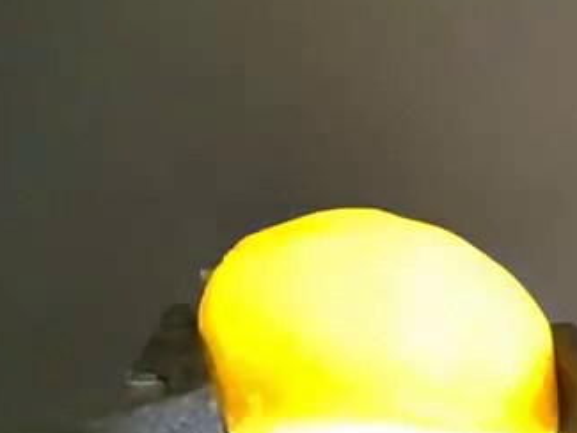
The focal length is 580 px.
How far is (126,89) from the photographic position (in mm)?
164

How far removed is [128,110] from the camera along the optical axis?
0.165m

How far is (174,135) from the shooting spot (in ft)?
0.537

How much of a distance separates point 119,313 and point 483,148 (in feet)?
0.366

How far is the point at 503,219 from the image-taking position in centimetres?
15.3

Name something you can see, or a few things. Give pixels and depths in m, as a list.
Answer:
- yellow lemon [379,361]: 0.081 m

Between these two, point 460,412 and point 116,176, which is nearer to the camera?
point 460,412

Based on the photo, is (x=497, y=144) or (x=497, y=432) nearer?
(x=497, y=432)

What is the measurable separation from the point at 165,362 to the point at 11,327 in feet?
0.375

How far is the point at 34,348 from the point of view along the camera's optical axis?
17.7cm

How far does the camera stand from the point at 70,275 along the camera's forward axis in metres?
0.173

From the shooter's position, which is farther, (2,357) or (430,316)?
(2,357)

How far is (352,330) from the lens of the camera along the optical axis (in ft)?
0.273

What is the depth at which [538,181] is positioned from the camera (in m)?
0.151

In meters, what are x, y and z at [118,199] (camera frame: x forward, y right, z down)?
(0.168, -0.045, -0.004)

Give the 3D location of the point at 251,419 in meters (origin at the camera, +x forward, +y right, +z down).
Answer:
(0.088, -0.005, 0.031)

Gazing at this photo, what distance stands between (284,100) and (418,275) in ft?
0.280
